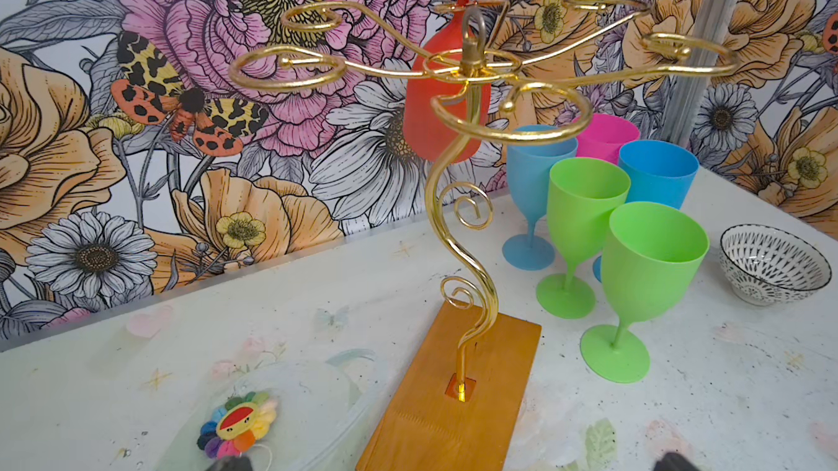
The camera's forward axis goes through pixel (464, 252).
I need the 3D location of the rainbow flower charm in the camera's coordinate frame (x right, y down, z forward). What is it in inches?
(-8.0, 6.3, 16.0)
